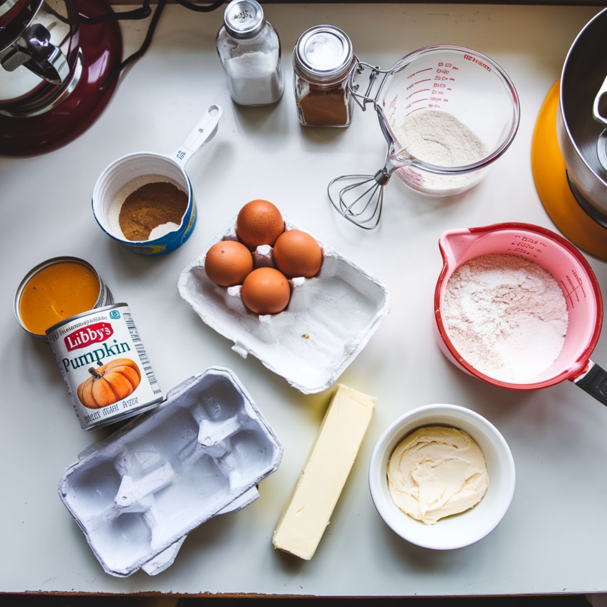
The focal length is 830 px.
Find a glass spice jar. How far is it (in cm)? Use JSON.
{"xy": [323, 76], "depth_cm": 59.8}
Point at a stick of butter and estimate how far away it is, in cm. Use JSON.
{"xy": [324, 473], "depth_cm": 59.2}
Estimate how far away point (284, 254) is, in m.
0.603
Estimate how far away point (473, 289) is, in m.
0.616
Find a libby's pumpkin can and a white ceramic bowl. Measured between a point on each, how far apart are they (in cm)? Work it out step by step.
Libby's pumpkin can: at (104, 365), depth ≈ 56.4 cm
White ceramic bowl: at (462, 521), depth ≈ 58.7 cm
Offset across the image ≈ 27.3 cm
Depth offset = 58.7 - 56.4 = 2.3 cm
Straight-line distance = √(offset across the image² + depth offset²) = √(27.3² + 2.3²) = 27.4 cm
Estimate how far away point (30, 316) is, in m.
0.614
